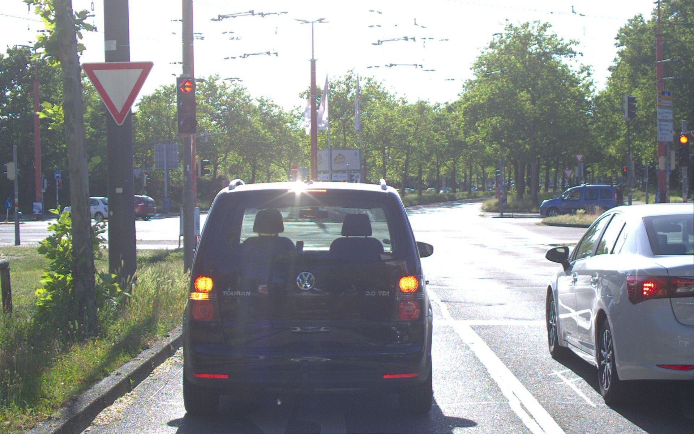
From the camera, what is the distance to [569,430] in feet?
26.8

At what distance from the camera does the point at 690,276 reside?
324 inches

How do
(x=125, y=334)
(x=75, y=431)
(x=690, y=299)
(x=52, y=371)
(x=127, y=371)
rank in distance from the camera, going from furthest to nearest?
(x=125, y=334) → (x=127, y=371) → (x=52, y=371) → (x=690, y=299) → (x=75, y=431)

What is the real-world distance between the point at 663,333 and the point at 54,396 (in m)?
4.10

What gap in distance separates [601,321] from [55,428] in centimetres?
432

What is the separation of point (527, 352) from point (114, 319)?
162 inches

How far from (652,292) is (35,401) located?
4.19m

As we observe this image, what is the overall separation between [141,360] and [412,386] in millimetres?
3458

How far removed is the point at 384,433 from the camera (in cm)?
800

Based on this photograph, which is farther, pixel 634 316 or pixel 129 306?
pixel 129 306

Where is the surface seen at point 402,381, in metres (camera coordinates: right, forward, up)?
(0.37, 7.99, -1.08)

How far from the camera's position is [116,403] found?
28.7ft

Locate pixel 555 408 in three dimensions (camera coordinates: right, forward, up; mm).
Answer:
(1530, 8982, -1408)

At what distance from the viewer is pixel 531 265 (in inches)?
1124

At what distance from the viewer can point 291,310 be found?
807 centimetres

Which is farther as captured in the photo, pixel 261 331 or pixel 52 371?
pixel 52 371

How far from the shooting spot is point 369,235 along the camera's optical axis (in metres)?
8.10

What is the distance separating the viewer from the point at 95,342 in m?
11.3

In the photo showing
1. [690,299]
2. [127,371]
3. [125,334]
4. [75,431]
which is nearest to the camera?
[75,431]

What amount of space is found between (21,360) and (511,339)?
18.9ft

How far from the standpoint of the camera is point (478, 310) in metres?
16.8

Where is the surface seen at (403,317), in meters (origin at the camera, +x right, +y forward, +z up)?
(0.38, 8.01, -0.67)

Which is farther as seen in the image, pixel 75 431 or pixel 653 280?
pixel 653 280
